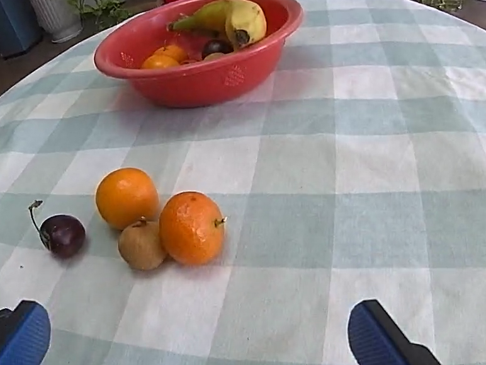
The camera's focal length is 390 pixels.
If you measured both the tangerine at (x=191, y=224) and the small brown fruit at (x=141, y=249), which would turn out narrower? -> The small brown fruit.
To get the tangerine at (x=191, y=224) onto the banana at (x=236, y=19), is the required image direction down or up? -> Up.
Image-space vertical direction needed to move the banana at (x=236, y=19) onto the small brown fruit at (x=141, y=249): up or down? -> Down.
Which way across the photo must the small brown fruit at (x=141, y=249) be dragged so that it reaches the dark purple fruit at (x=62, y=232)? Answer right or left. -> Left.
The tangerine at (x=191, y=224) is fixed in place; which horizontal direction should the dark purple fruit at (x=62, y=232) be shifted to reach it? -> Right.
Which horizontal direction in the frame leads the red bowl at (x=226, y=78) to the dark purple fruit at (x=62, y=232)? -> Left.
